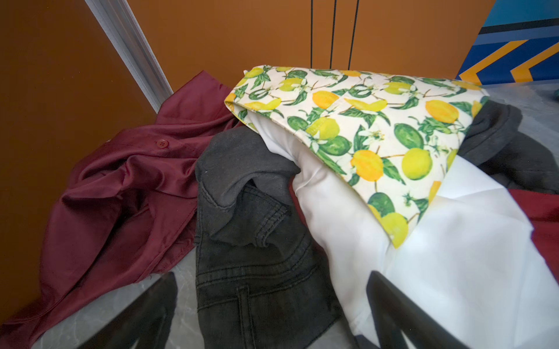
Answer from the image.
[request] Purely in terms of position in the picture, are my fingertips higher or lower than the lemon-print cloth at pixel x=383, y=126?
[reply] lower
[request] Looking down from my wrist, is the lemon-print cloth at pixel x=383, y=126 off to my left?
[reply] no
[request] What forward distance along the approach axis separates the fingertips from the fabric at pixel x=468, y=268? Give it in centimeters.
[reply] 2.9 cm
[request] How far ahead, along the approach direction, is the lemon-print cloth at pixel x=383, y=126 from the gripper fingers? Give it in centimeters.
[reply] 8.7 cm
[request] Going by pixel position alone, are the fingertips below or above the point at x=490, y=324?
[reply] above
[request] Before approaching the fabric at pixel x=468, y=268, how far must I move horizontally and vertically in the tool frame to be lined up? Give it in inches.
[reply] 5.3 in to the right and 1.1 in down
